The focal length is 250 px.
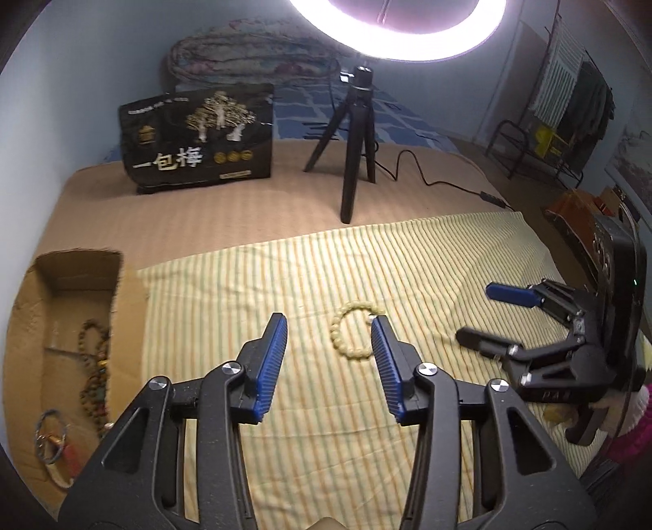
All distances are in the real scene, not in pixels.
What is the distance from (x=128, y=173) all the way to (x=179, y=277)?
205mm

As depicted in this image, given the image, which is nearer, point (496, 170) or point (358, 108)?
point (358, 108)

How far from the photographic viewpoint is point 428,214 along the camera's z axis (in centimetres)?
36.8

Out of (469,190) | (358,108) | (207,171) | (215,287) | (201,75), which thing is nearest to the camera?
(215,287)

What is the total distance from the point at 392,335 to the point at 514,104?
97.51 inches

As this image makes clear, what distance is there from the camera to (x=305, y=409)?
176 mm

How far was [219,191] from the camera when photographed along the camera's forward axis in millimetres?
333

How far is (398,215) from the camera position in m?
0.354

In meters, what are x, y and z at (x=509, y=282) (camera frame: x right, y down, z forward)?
(0.269, 0.036, 0.298)

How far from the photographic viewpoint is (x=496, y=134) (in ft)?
4.627

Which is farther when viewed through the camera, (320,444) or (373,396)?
(373,396)

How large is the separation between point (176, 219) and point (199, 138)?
0.117m

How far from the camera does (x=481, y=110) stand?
147.2 centimetres

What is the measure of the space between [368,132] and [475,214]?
0.778 feet

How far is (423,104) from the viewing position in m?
1.416

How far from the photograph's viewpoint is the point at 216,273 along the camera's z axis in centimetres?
24.4

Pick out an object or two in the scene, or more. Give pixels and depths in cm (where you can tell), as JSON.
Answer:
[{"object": "pale bead bracelet", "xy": [353, 334]}, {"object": "cardboard box", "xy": [73, 325]}, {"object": "striped cloth", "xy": [408, 265], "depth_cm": 28.9}]

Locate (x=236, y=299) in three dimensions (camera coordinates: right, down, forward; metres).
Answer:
(-0.087, 0.040, 0.230)
